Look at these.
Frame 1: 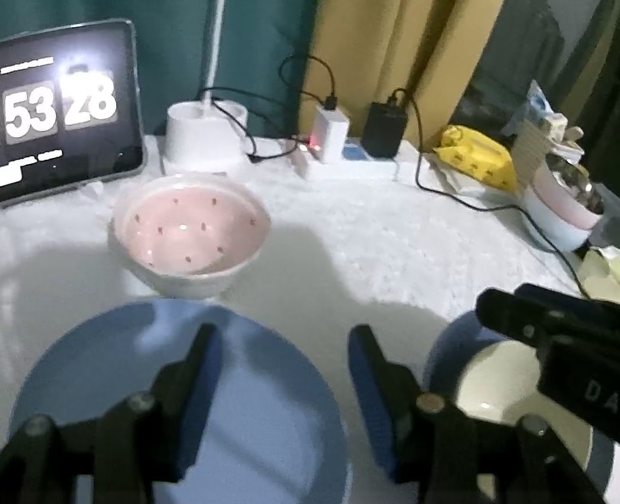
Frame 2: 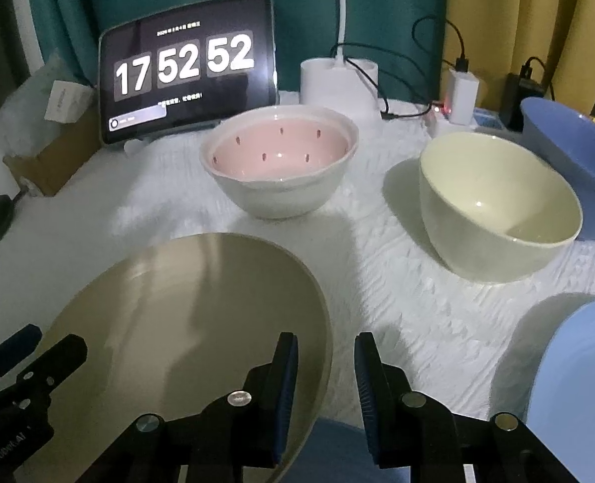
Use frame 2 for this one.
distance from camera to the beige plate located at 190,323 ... 17.9 centimetres.
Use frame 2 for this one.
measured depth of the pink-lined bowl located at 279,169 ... 28.0 centimetres.
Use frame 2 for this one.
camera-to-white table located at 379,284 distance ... 19.2 centimetres.
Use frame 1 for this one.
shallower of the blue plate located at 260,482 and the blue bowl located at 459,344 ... The blue plate.
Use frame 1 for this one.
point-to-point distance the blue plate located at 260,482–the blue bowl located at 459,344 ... 14.5 centimetres.
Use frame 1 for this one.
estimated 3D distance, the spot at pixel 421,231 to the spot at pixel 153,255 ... 29.0 centimetres.
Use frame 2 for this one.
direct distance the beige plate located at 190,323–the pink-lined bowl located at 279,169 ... 16.3 centimetres.
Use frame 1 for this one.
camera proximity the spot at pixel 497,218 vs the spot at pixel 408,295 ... The spot at pixel 408,295.
